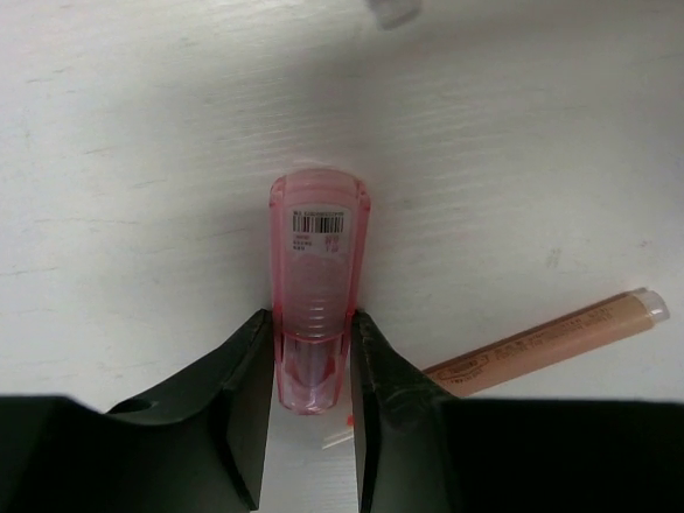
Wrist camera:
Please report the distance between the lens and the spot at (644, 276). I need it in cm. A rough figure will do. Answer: 14 centimeters
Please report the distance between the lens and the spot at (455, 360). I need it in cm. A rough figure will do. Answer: 16 centimeters
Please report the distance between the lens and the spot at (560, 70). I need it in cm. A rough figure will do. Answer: 12 centimeters
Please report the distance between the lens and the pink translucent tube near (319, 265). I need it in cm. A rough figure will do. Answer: 13 centimeters
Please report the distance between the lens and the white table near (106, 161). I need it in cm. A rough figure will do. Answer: 13 centimeters
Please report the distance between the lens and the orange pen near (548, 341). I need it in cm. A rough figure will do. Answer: 15 centimeters
